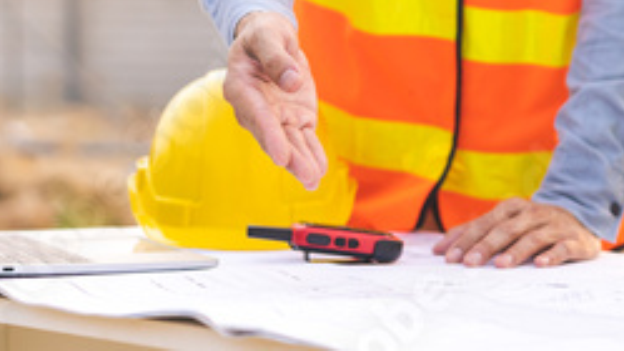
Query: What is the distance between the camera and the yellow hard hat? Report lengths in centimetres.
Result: About 197cm.
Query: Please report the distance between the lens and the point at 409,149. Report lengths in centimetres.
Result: 210cm, roughly.
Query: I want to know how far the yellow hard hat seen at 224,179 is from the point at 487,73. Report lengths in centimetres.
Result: Just about 32cm.
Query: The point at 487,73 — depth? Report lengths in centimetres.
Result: Approximately 209cm.
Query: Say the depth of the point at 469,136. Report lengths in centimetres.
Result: Somewhere near 211cm.
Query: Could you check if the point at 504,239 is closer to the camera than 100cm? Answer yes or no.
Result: No.
